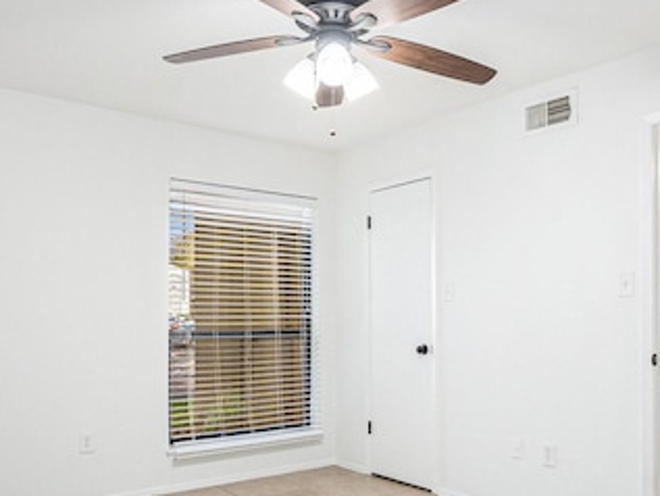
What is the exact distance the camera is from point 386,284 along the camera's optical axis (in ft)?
15.6

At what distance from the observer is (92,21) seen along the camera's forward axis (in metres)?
3.07

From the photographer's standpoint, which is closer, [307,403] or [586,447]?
[586,447]

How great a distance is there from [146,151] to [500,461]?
10.2 ft

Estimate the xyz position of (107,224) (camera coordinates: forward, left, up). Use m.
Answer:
(4.23, 1.45, 0.14)

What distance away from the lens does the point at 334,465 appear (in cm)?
501

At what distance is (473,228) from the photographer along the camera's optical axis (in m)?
4.10

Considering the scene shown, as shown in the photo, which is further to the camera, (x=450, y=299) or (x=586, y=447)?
(x=450, y=299)

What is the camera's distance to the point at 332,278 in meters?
5.23

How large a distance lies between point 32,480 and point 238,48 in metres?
2.90

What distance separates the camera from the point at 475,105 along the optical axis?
13.7 feet

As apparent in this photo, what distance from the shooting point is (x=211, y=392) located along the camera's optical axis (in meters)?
4.56

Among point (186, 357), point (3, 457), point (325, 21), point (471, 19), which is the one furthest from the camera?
point (186, 357)

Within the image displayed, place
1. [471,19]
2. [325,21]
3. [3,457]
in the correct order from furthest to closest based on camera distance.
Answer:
[3,457] → [471,19] → [325,21]

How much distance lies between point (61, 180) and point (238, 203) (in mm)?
1252

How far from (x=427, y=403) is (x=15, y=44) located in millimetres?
3219

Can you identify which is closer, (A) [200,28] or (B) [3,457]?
(A) [200,28]

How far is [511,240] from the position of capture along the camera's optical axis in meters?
3.85

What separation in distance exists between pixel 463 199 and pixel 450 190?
0.44 ft

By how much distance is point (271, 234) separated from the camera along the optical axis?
4992 mm

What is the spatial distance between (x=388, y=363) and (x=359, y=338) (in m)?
0.38

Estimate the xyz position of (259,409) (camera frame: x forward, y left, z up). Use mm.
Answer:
(4770, 542, -1256)

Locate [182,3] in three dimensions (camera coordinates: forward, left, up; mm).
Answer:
(2849, 623, 1024)
